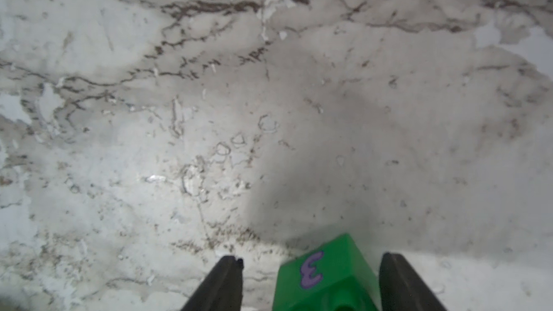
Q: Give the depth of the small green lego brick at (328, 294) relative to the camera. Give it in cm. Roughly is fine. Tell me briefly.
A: It's roughly 8cm from the lens.
